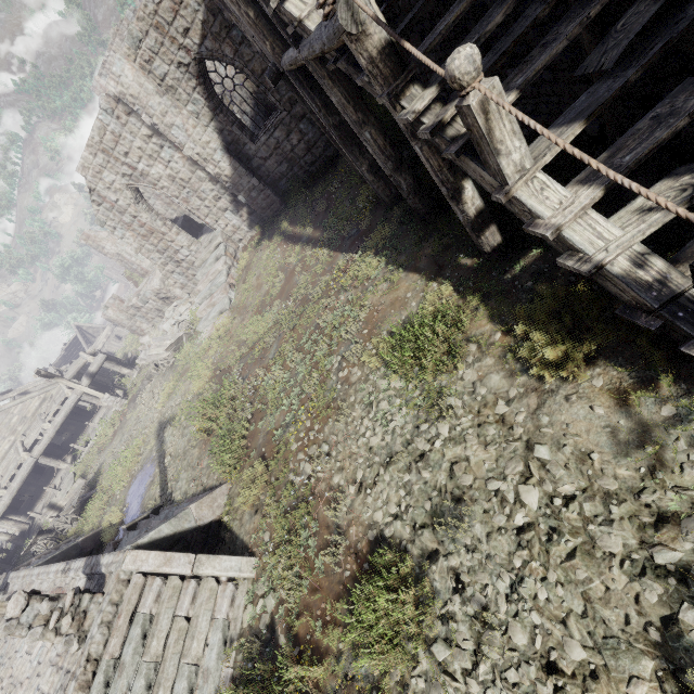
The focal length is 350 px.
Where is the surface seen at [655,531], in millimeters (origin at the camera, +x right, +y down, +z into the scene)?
(2528, 1515, 2844)

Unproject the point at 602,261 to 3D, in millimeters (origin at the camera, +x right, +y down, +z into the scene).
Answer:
(2205, -735, 2996)

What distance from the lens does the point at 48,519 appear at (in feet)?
54.8

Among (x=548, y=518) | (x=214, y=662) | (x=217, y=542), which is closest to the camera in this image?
(x=548, y=518)

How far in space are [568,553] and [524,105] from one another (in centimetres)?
685

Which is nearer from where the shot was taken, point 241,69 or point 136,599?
point 136,599

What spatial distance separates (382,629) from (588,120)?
541 centimetres

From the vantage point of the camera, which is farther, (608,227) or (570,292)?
(570,292)

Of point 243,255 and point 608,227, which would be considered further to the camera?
point 243,255

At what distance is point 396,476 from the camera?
4887mm

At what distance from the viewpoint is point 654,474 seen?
9.91 ft

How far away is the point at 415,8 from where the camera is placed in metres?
3.85

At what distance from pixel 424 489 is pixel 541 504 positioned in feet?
4.59

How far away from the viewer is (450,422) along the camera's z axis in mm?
4703

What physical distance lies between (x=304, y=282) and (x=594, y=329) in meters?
9.46

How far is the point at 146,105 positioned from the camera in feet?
43.0

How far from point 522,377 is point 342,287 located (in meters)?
5.50

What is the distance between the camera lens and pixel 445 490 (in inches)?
169

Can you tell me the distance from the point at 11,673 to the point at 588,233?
13.1m

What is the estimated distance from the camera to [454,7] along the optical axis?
3.73 m

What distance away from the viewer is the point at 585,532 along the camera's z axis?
315 cm

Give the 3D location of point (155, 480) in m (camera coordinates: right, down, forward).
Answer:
(-6.32, 4.42, 11.45)

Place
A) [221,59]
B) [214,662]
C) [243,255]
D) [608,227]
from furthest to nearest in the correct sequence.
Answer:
[243,255], [221,59], [214,662], [608,227]
